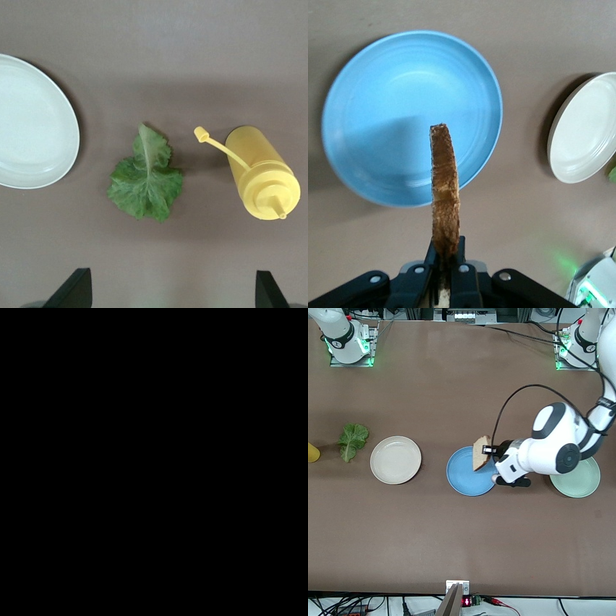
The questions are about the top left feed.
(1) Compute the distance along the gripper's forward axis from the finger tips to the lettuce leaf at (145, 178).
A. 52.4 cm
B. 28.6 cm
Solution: B
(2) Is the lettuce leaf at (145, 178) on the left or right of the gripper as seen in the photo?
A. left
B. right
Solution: A
